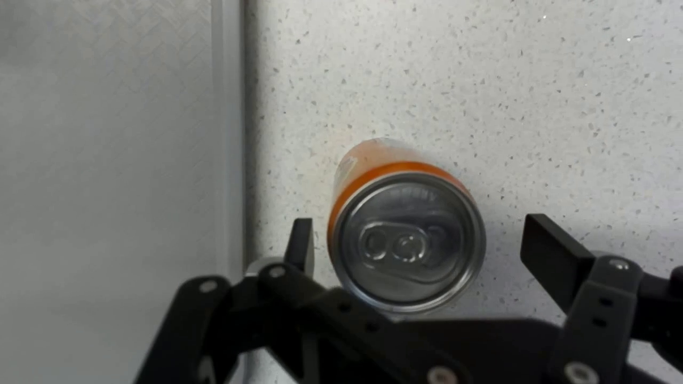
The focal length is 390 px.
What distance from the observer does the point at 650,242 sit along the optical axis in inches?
9.82

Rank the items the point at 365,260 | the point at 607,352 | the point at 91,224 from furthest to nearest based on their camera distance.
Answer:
1. the point at 91,224
2. the point at 365,260
3. the point at 607,352

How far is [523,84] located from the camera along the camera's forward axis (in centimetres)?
22.6

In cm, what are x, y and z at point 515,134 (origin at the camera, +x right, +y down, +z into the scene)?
(10.2, -3.5, 23.3)

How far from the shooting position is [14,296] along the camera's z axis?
9.89 inches

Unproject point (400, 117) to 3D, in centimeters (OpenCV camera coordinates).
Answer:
(3.4, -4.4, 23.0)

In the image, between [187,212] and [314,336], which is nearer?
[314,336]

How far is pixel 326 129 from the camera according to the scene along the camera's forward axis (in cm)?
23.0

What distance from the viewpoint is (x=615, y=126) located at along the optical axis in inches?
9.13

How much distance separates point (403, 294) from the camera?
5.75 inches

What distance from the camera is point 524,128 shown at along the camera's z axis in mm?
232

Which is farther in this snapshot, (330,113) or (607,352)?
(330,113)

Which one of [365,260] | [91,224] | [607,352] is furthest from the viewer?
[91,224]

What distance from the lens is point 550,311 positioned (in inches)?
10.29

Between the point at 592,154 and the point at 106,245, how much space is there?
30.2cm

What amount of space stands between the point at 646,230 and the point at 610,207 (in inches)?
1.15

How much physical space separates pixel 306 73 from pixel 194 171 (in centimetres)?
8.7

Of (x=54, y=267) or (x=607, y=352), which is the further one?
(x=54, y=267)

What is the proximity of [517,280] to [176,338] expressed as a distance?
22.6cm

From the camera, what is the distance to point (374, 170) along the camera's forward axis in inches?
5.44

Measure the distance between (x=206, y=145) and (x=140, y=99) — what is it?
0.145ft

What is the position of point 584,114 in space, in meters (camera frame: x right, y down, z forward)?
(0.141, -0.046, 0.230)

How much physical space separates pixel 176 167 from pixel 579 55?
0.791 ft
